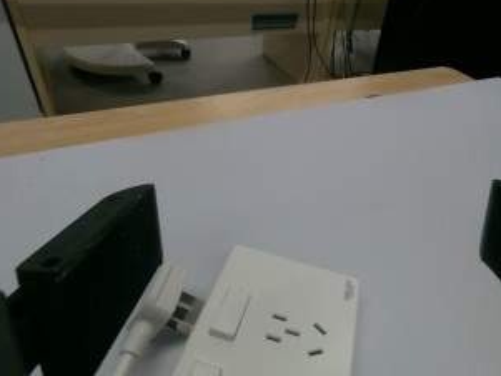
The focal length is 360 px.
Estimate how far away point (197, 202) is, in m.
0.298
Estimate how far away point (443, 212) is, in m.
0.328
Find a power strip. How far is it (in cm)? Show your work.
Pixel: (277, 323)
Edge pixels: (203, 310), (356, 325)
Apparent size = √((356 − 203)² + (325 − 310)²) = 154 px
Actual size ≈ 8.6 cm
Depth = focal length × actual size / apparent size = 360 × 8.6 / 154 = 20.1 cm
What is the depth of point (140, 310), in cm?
18.6
